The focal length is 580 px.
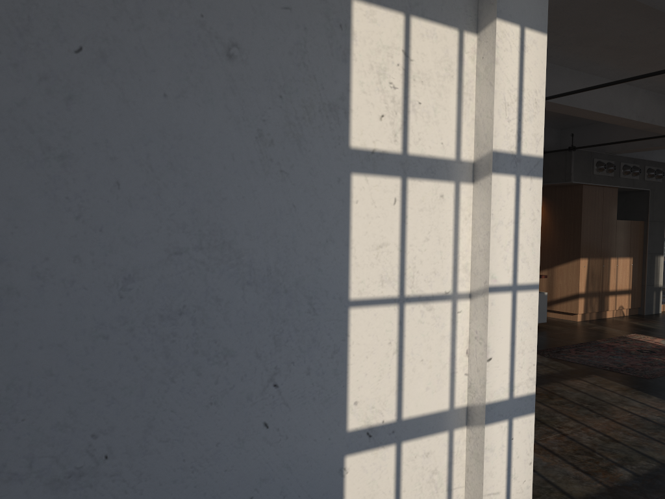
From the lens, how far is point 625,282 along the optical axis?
12.2 metres

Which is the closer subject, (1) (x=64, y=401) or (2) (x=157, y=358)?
(1) (x=64, y=401)

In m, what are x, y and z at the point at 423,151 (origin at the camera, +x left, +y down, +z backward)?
(-0.34, -0.56, -2.89)

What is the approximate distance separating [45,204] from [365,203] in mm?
1338

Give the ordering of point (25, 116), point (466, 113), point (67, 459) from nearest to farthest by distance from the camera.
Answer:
point (25, 116)
point (67, 459)
point (466, 113)

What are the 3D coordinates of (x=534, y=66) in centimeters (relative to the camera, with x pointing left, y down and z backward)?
(-96, -106, -312)

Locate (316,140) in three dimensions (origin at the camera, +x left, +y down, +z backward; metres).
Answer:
(0.18, -0.54, -2.54)

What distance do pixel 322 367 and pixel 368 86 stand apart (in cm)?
132

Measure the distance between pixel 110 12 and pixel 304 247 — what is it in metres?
1.16

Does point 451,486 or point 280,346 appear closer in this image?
point 280,346

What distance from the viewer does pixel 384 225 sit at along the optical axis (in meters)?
2.78

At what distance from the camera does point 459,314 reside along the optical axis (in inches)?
122

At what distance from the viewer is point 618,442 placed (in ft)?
15.5

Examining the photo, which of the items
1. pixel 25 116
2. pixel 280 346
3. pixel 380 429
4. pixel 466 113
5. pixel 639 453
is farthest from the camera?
pixel 639 453

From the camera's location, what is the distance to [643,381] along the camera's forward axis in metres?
6.78

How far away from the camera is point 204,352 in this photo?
2.31 metres

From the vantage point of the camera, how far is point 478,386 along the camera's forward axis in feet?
10.1

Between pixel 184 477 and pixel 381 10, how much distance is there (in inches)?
87.8

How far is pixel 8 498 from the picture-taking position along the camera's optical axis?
1950 millimetres

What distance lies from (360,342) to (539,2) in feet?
6.79

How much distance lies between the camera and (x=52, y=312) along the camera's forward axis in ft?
6.55

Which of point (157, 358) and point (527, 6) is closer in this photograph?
point (157, 358)

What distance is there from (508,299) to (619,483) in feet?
6.09
